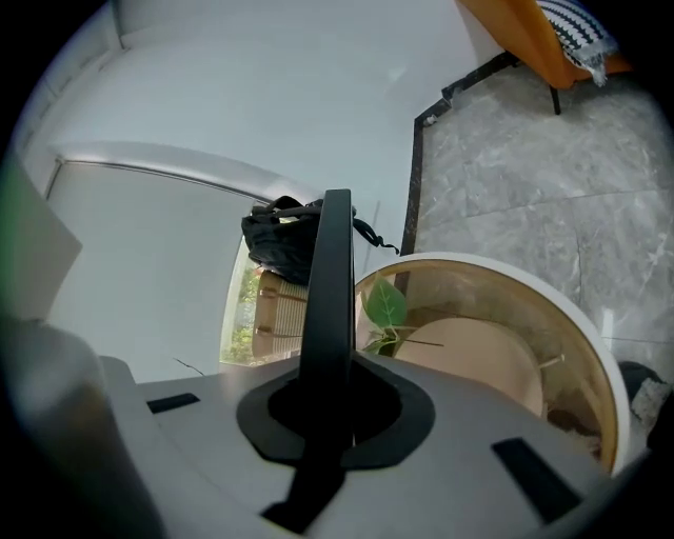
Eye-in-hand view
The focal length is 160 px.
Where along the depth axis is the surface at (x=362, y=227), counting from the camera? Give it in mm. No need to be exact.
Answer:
588 millimeters
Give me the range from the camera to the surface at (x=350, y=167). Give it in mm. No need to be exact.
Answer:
641 millimeters
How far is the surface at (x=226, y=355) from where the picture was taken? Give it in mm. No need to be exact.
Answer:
699 millimeters
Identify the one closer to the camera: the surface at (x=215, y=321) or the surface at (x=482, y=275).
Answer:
the surface at (x=482, y=275)
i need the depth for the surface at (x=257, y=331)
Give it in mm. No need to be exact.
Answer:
535 millimeters
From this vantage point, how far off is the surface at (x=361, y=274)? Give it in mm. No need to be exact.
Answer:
661 millimeters
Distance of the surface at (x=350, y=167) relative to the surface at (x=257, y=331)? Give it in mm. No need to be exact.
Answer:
778 millimeters
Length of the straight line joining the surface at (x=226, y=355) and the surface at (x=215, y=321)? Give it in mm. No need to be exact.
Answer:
247 millimeters
